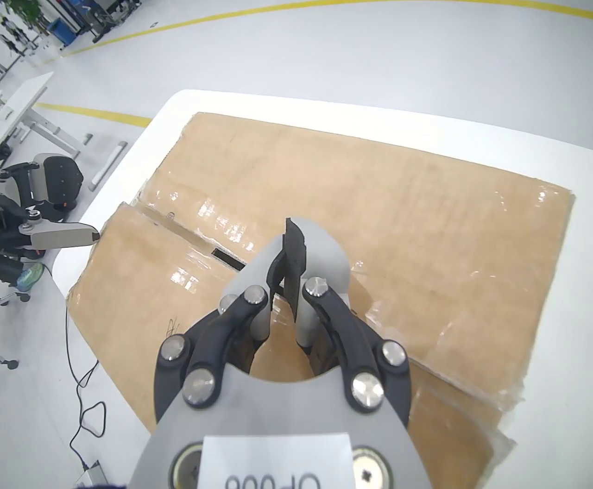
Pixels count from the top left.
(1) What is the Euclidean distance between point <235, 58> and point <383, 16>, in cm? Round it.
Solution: 112
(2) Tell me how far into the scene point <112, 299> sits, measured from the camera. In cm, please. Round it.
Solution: 18
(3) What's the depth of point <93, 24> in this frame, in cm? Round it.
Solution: 327
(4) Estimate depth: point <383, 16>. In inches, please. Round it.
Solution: 53
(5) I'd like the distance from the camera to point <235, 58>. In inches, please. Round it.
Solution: 68
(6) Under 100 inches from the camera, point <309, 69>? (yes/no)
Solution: Yes.
